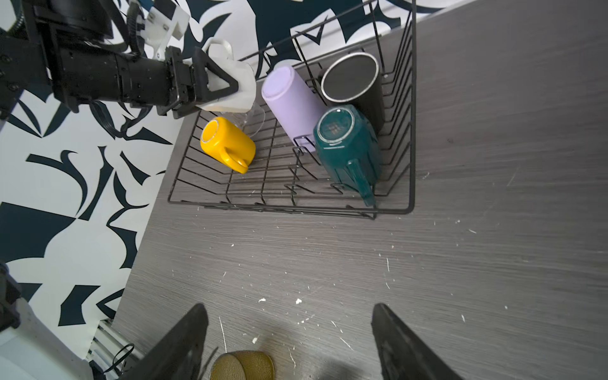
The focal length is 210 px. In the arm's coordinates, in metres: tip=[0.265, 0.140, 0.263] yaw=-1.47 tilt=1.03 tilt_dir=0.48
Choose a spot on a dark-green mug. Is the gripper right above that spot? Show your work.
Dark-green mug: pixel (345, 135)
Going straight down, the gripper lands at: (393, 308)
Offset right in the image: about 0.003 m
Offset up in the image: about 0.169 m
Image right, in the arm's axes = (cos(yaw), sin(yaw)) = (cos(-1.47), sin(-1.47)) = (0.101, -0.995)
Image up, in the arm's axes = (-sin(yaw), cos(yaw)) = (0.995, 0.101)
Move = offset right * image right + offset up * image up = 0.003 * (0.101, -0.995) + 0.169 * (0.995, 0.101) = (0.168, 0.014) m
New position = tip + move = (0.265, 0.140) + (0.168, 0.014) = (0.433, 0.154) m
Distance to move = sqrt(0.168^2 + 0.014^2) = 0.169 m
Lined up (within 0.02 m)? 0.169 >= 0.02, so no
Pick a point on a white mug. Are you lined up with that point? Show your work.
White mug: pixel (237, 102)
Going straight down, the gripper lands at: (393, 308)
Offset right in the image: about -0.167 m
Offset up in the image: about 0.296 m
Image right, in the arm's axes = (cos(yaw), sin(yaw)) = (cos(-1.47), sin(-1.47)) = (0.101, -0.995)
Image up, in the arm's axes = (-sin(yaw), cos(yaw)) = (0.995, 0.101)
Move = offset right * image right + offset up * image up = -0.167 * (0.101, -0.995) + 0.296 * (0.995, 0.101) = (0.278, 0.196) m
New position = tip + move = (0.265, 0.140) + (0.278, 0.196) = (0.543, 0.336) m
Distance to move = sqrt(0.278^2 + 0.196^2) = 0.340 m
Lined up (within 0.02 m)? 0.340 >= 0.02, so no
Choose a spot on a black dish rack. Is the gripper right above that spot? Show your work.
Black dish rack: pixel (286, 184)
Going straight down, the gripper lands at: (393, 308)
Offset right in the image: about -0.167 m
Offset up in the image: about 0.215 m
Image right, in the arm's axes = (cos(yaw), sin(yaw)) = (cos(-1.47), sin(-1.47)) = (0.101, -0.995)
Image up, in the arm's axes = (-sin(yaw), cos(yaw)) = (0.995, 0.101)
Move = offset right * image right + offset up * image up = -0.167 * (0.101, -0.995) + 0.215 * (0.995, 0.101) = (0.197, 0.188) m
New position = tip + move = (0.265, 0.140) + (0.197, 0.188) = (0.462, 0.328) m
Distance to move = sqrt(0.197^2 + 0.188^2) = 0.272 m
Lined up (within 0.02 m)? 0.272 >= 0.02, so no
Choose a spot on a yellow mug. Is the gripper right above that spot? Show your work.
Yellow mug: pixel (226, 144)
Going straight down, the gripper lands at: (393, 308)
Offset right in the image: about -0.241 m
Offset up in the image: about 0.272 m
Image right, in the arm's axes = (cos(yaw), sin(yaw)) = (cos(-1.47), sin(-1.47)) = (0.101, -0.995)
Image up, in the arm's axes = (-sin(yaw), cos(yaw)) = (0.995, 0.101)
Move = offset right * image right + offset up * image up = -0.241 * (0.101, -0.995) + 0.272 * (0.995, 0.101) = (0.246, 0.267) m
New position = tip + move = (0.265, 0.140) + (0.246, 0.267) = (0.511, 0.407) m
Distance to move = sqrt(0.246^2 + 0.267^2) = 0.363 m
Lined up (within 0.02 m)? 0.363 >= 0.02, so no
